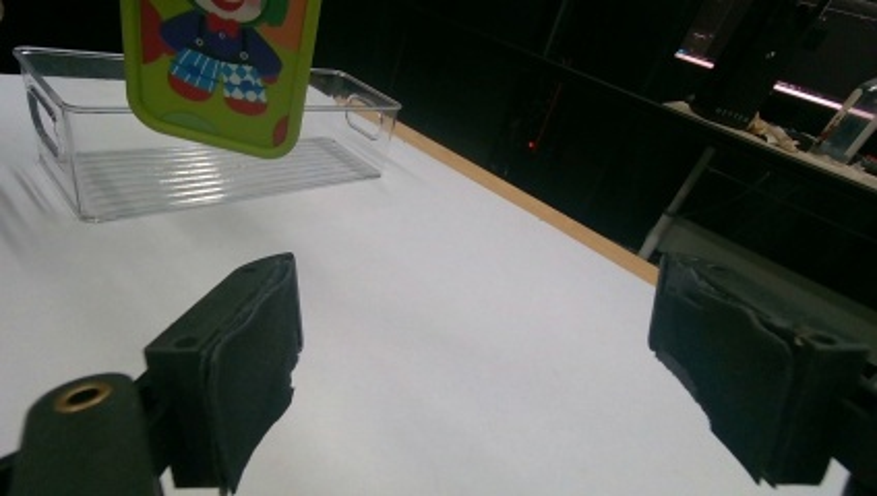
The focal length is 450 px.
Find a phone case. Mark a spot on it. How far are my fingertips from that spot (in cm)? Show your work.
Where the fingertips would meet: pixel (473, 274), depth: about 11.2 cm
Phone case: pixel (218, 52), depth: about 19.4 cm
Forward = object depth - fingertip depth = 19.4 - 11.2 = 8.2 cm
Right of the fingertips: about -10.4 cm
Down from the fingertips: about -9.1 cm
Straight-line distance = sqrt(forward^2 + right^2 + down^2) = sqrt(8.2^2 + (-10.4)^2 + (-9.1)^2) = 16.1 cm
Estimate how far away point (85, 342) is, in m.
0.207
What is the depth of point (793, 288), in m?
1.461
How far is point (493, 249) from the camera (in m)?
0.396
